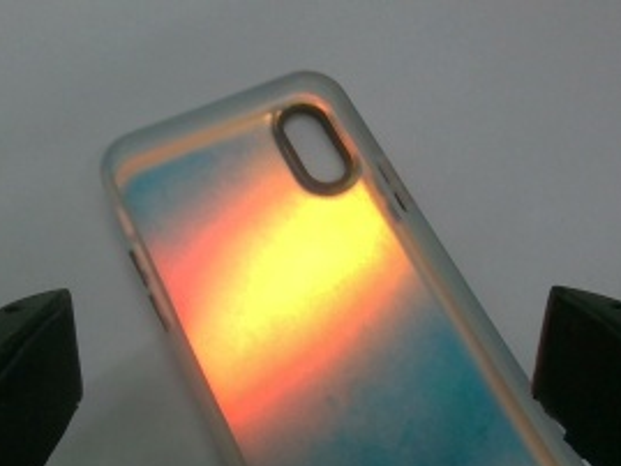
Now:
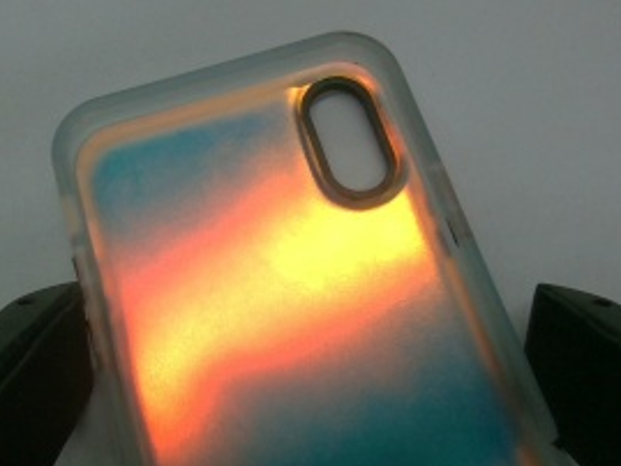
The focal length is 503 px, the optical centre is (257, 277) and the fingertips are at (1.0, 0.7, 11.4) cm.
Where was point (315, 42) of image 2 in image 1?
[282, 81]
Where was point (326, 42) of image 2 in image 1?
[290, 80]
